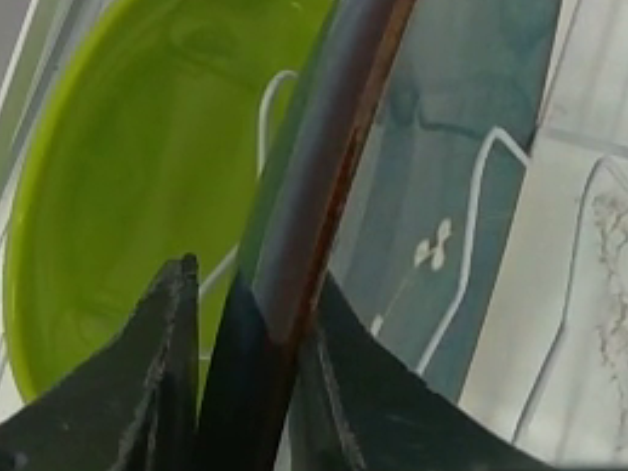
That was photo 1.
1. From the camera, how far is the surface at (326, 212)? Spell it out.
Twelve centimetres
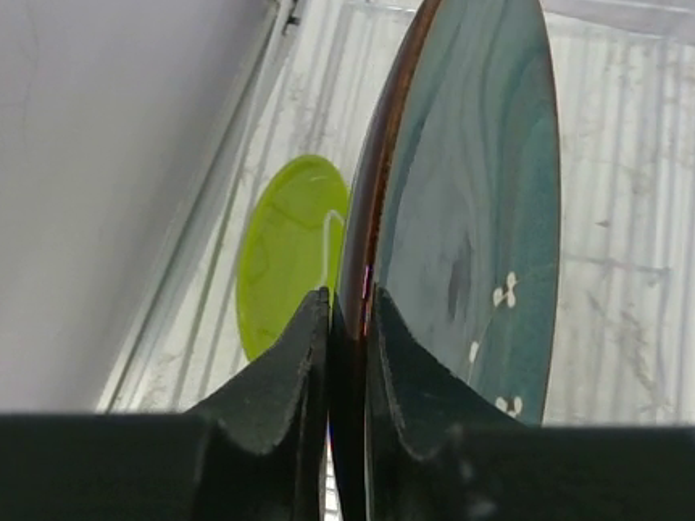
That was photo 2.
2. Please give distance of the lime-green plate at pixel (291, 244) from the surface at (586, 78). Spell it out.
Twenty-nine centimetres
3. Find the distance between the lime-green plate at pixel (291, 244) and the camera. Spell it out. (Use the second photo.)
Forty-one centimetres
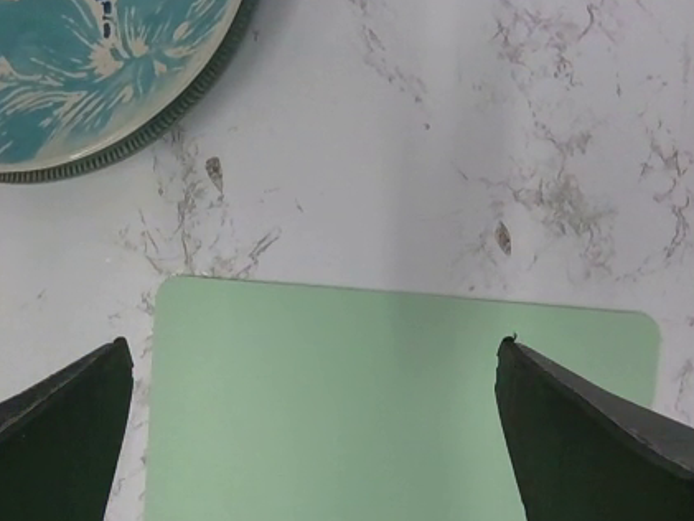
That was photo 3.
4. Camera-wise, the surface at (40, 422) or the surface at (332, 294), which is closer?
The surface at (40, 422)
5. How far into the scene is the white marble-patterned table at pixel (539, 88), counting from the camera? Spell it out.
Twenty-seven centimetres
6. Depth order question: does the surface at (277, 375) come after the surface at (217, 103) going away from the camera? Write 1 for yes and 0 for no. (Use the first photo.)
0
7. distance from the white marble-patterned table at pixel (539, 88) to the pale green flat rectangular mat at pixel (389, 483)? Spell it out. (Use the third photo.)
Eighteen centimetres
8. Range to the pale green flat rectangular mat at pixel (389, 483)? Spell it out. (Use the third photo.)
Twenty-eight centimetres
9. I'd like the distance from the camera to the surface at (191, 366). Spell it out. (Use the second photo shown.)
Forty-eight centimetres
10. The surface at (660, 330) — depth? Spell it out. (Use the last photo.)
Twenty-seven centimetres
